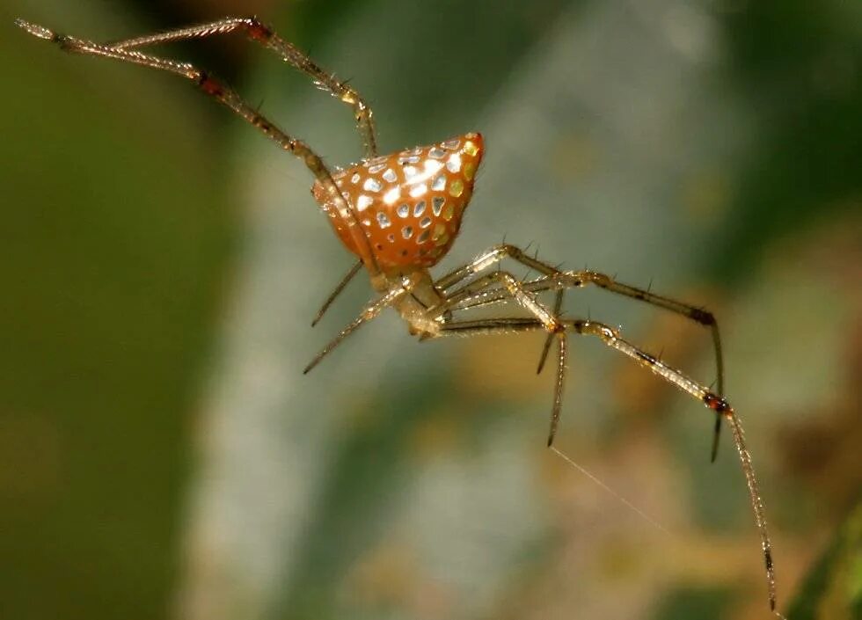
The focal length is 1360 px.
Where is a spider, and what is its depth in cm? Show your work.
Location: (427, 228)
Opposite edges: (16, 22), (770, 544)
Span in the image = √((770 - 16)² + (544 - 22)²) = 917 px
Physical span ≈ 1.6 cm
Depth = focal length × physical span / span in the image = 1360 × 1.6 / 917 = 2.4 cm
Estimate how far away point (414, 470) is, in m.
0.032
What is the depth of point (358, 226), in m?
0.024
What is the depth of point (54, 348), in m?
0.031
